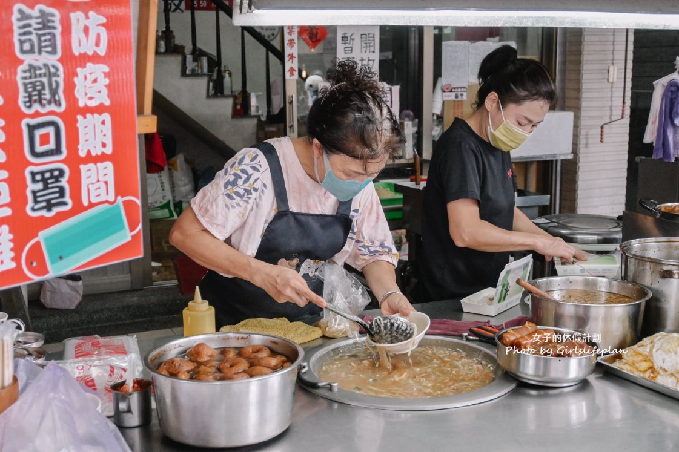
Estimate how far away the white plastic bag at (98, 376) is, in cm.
185.4
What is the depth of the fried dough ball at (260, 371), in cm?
165.7
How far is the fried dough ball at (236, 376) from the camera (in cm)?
161.9
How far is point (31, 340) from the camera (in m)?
2.01
